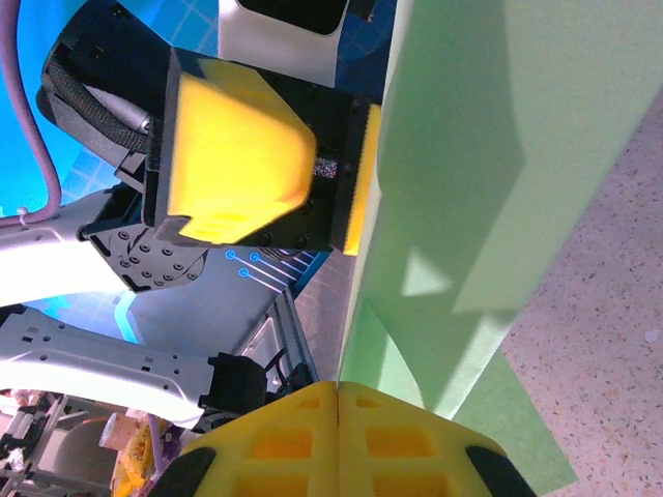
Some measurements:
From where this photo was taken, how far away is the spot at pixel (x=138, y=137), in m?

~0.207 meters

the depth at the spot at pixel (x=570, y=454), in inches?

~10.7 inches

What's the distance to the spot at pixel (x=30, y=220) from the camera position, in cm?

~27.0 centimeters

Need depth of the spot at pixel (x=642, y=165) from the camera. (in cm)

~32.9 centimeters

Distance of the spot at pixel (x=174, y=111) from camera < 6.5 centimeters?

no

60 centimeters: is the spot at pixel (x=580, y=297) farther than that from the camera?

no

